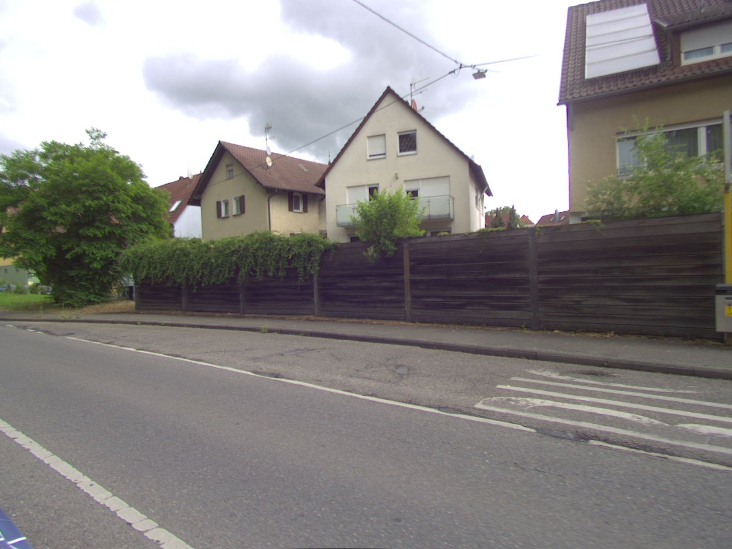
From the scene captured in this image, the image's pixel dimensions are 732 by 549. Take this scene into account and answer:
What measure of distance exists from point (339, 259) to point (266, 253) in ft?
7.93

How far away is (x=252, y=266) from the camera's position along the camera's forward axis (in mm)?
13740

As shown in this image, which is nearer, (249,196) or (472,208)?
(472,208)

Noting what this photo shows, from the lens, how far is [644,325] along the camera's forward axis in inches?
326

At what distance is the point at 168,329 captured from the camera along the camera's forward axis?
507 inches

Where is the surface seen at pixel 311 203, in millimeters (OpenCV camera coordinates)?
(-3791, -4761, 31452)

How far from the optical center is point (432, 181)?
2456 centimetres

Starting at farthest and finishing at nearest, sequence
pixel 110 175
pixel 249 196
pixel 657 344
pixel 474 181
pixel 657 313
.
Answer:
pixel 249 196 → pixel 474 181 → pixel 110 175 → pixel 657 313 → pixel 657 344

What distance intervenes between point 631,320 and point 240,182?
2585cm

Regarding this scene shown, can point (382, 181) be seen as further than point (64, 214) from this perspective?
Yes

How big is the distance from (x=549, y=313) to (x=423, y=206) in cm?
388

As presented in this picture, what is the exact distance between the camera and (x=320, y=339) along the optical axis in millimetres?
10098

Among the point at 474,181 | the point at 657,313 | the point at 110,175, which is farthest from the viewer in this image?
the point at 474,181

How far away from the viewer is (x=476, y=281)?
10171 millimetres

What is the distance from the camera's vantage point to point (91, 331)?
1307cm

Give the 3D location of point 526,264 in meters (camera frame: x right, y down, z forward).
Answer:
(3.25, -0.19, 9.47)

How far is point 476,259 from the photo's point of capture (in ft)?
33.2

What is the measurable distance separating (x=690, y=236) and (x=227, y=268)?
38.3 ft

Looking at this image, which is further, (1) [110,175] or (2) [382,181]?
(2) [382,181]

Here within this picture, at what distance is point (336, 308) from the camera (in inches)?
493

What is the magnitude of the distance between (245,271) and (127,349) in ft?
16.4

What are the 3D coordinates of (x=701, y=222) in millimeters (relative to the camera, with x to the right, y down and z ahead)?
(5458, -826, 7759)

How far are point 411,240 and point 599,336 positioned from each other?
14.7 ft
